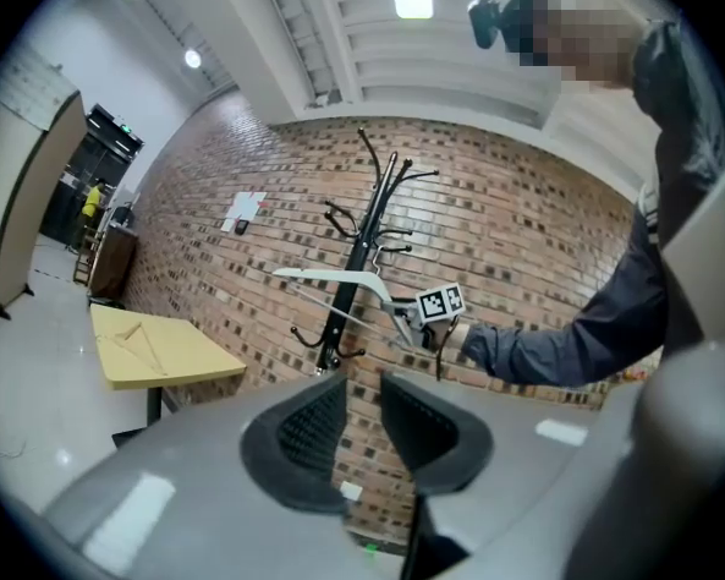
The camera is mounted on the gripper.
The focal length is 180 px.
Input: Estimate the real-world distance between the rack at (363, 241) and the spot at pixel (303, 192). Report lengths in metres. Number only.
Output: 0.675
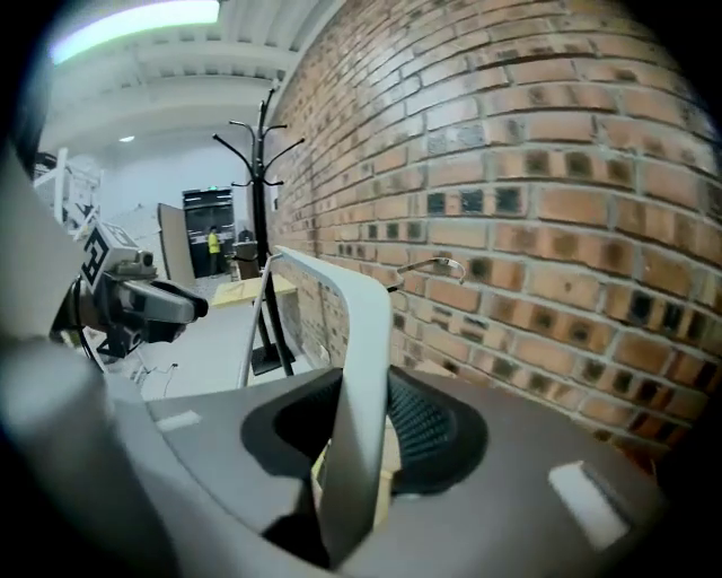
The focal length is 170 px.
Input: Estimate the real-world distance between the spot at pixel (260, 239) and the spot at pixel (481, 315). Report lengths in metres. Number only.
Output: 0.769
